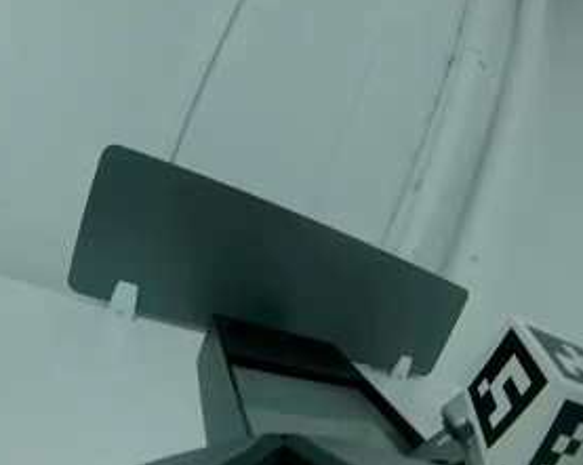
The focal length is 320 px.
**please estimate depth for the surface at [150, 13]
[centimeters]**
52.2 cm

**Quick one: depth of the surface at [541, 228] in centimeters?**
79.8 cm

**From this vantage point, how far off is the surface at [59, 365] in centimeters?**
28.3 cm

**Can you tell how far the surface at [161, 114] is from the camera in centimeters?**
55.6 cm

